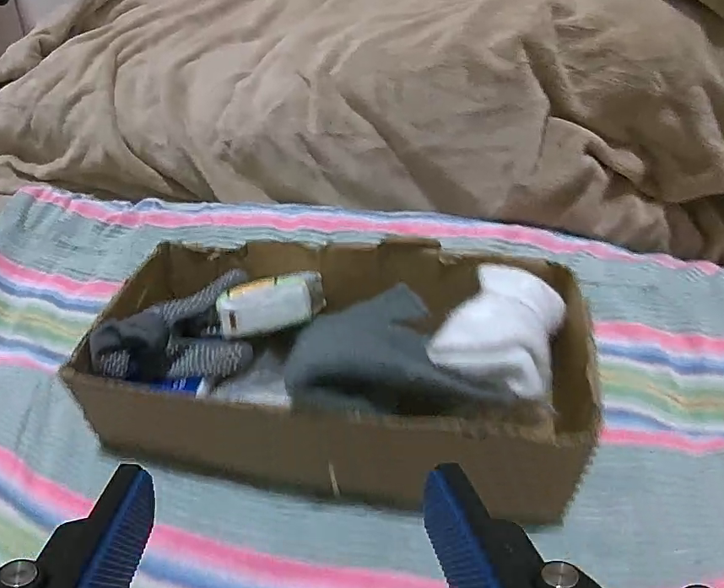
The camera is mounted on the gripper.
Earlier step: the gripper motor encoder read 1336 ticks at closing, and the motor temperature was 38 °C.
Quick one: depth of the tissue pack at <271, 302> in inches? ~9.8 inches
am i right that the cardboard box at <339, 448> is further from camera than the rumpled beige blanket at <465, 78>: no
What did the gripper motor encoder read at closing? The gripper motor encoder read 1336 ticks at closing.
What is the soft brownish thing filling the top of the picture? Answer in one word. Blanket
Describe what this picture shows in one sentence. An open cardboard box holding grey and white cloth items and a small packet sits on a striped cloth in front of a rumpled beige blanket, with two gripper fingers at the bottom edge.
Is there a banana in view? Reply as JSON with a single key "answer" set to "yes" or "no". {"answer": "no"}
